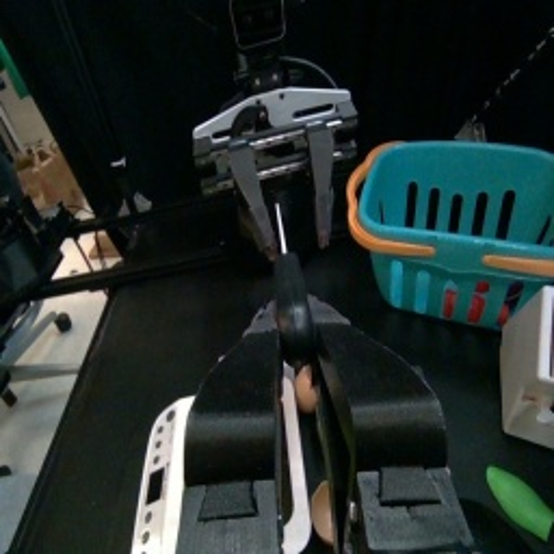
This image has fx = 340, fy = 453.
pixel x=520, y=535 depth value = 31.4 centimeters
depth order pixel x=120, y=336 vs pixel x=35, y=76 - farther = pixel x=35, y=76
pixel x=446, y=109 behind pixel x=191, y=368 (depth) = 21.0 centimeters
